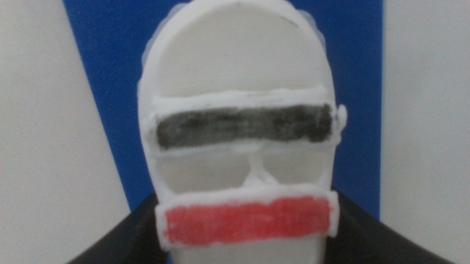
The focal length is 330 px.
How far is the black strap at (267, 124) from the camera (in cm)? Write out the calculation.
True size ~ 4.4 cm
Edges: (155, 131), (332, 121)
Apparent size = sqrt((332 - 155)**2 + (131 - 121)**2) = 177 px
Depth = focal length * true size / apparent size = 330 * 4.4 / 177 = 8.2 cm
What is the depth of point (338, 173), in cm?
16.8
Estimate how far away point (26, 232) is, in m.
0.173
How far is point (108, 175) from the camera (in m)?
0.163
